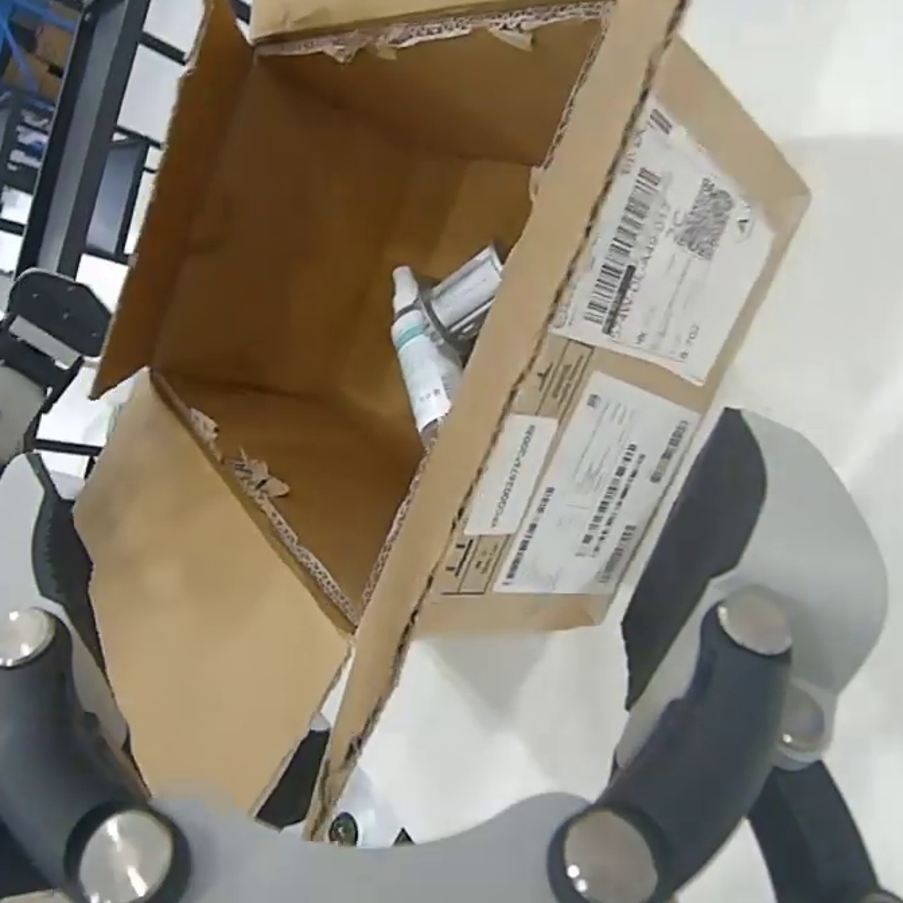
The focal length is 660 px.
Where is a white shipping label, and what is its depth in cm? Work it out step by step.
Location: (678, 242)
Edge pixels: (632, 354), (714, 164)
Span in pixels = sqrt((714 - 632)^2 + (354 - 164)^2) = 207 px
True span: about 8.0 cm
Distance = focal length * true span / span in pixels = 660 * 8.0 / 207 = 25.5 cm
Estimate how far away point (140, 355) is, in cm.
44.7
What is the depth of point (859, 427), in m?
0.27
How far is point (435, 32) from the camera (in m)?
0.27
